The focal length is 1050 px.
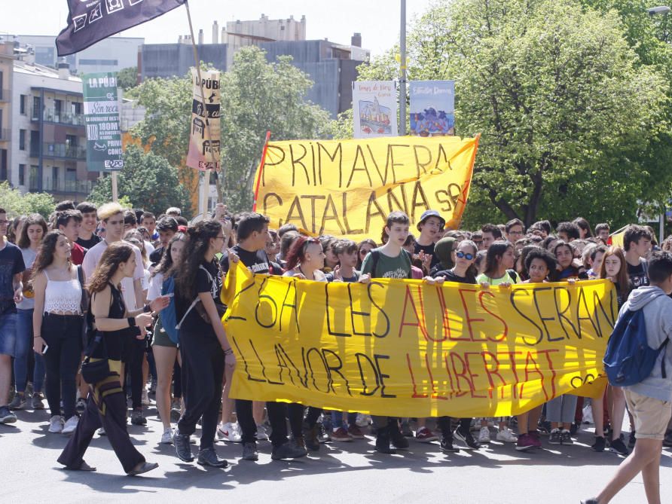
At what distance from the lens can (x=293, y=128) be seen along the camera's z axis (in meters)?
74.3

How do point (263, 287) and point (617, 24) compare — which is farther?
point (617, 24)

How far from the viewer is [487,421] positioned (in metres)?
9.68

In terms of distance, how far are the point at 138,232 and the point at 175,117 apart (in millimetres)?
63640

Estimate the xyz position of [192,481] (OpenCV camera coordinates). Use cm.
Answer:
(-107, 170, 780)

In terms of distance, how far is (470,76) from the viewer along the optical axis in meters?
33.4

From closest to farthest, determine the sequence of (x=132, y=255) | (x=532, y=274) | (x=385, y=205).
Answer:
(x=132, y=255)
(x=532, y=274)
(x=385, y=205)

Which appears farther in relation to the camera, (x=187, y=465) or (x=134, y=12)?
(x=134, y=12)

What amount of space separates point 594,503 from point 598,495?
64mm

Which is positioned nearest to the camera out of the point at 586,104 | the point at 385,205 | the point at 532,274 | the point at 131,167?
the point at 532,274

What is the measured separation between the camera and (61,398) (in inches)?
412

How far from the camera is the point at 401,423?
9.89 m

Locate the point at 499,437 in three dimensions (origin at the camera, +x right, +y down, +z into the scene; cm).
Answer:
(149, 169, 956)

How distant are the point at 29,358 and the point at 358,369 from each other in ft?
13.3

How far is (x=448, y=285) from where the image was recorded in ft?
30.0

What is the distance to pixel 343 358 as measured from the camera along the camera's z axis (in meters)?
8.93

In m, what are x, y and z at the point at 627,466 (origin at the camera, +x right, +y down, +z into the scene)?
(1.85, 1.36, 6.66)

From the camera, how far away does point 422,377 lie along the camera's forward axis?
29.4 ft

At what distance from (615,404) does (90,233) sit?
556 centimetres

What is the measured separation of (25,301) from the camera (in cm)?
1042

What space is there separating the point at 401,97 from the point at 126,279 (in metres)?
19.7

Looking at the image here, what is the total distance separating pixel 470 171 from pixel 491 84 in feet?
71.6
